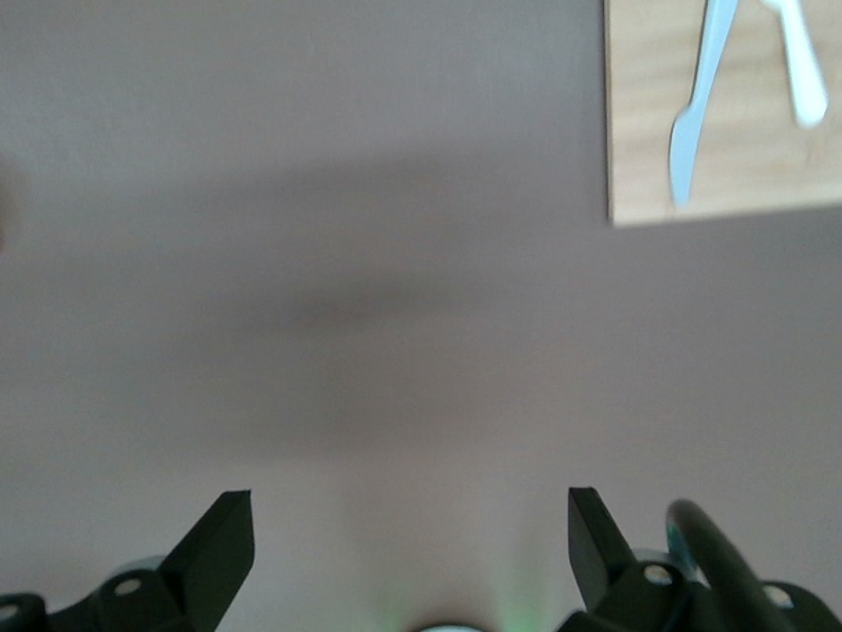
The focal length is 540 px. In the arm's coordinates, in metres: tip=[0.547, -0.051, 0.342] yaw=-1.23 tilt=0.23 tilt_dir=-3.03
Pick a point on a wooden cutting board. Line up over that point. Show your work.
Wooden cutting board: at (761, 162)
Spot straight below the gripper: (449, 242)
Error right in the picture ~ 0.263 m
Error up in the picture ~ 0.071 m
Picture right, in the arm's axes = (cos(yaw), sin(yaw)) = (cos(-1.23), sin(-1.23)) = (0.334, -0.942)
Picture up, in the arm's axes = (-sin(yaw), cos(yaw)) = (0.942, 0.334)
Move = error right * picture right + error up * picture up = 0.263 * (0.334, -0.942) + 0.071 * (0.942, 0.334) = (0.155, -0.224) m
New position = tip + move = (0.547, -0.051) + (0.155, -0.224) = (0.702, -0.275) m
Distance to move = sqrt(0.155**2 + (-0.224)**2) = 0.272 m
Lined up before moving (within 0.02 m)? 0.272 >= 0.02, so no
